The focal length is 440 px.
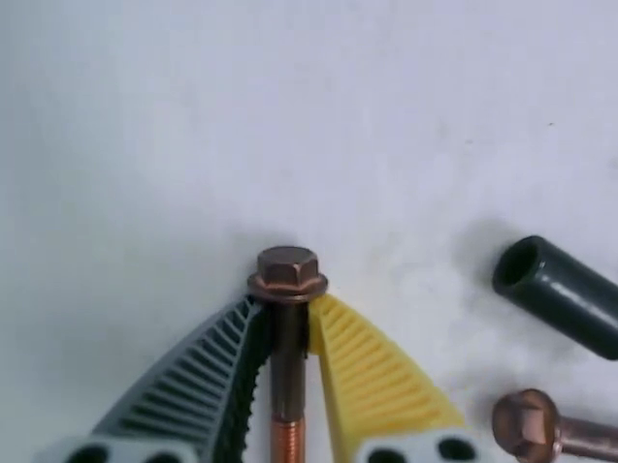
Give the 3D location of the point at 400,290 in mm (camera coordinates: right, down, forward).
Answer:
(23, 15, 112)

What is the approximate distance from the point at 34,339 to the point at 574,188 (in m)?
0.140

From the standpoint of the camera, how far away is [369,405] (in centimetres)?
8.7

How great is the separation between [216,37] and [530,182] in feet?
0.258

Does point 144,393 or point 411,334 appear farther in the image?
point 411,334

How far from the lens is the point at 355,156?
10.3 cm

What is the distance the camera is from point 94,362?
0.116 m

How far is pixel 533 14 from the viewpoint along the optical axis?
0.310 feet

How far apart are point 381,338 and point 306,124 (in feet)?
0.173

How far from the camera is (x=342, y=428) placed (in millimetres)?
82

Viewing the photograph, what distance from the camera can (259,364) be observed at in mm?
106

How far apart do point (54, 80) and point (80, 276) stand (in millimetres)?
47

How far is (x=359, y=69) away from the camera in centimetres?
9.7

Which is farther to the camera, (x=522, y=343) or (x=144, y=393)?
(x=522, y=343)

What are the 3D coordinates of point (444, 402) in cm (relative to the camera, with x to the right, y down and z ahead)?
(2.7, 3.4, 8.8)

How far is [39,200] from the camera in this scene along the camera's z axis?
0.104 metres

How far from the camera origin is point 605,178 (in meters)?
0.103

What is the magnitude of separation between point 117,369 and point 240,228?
5.2 centimetres

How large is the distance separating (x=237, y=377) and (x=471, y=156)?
0.072 m

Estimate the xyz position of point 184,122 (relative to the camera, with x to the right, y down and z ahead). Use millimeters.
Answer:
(-28, -25, 100)
